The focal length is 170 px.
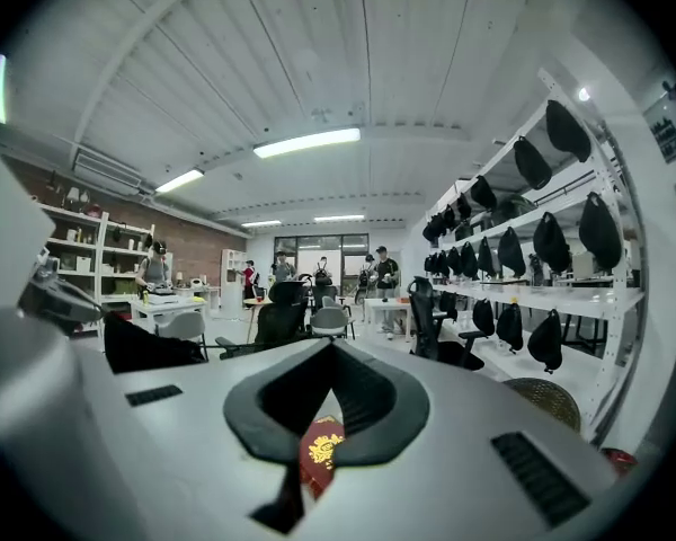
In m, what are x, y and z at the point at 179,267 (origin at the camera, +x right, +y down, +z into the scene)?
(-4.005, 0.004, 3.354)

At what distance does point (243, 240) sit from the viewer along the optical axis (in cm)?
555.2

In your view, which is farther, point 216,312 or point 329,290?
point 216,312

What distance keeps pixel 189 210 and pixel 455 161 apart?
6049 millimetres

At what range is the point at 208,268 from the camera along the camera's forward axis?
4.27 meters

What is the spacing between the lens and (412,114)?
1353 millimetres

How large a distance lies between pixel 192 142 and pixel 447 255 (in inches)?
137.52

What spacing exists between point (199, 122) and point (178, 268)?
363.0 cm

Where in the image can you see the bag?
[145, 345]

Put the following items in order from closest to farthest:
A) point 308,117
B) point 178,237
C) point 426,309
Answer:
point 426,309, point 308,117, point 178,237

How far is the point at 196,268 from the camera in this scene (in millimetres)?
3866

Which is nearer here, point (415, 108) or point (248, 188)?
point (415, 108)

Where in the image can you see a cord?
[274,504]

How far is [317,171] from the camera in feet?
8.53

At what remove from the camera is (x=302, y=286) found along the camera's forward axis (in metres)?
1.21

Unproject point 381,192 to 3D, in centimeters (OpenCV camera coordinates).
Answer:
(93.4, -166.0, 333.6)

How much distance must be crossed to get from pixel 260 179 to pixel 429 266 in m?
3.13

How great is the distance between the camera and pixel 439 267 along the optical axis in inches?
64.79

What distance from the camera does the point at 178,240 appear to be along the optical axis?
3.27 meters
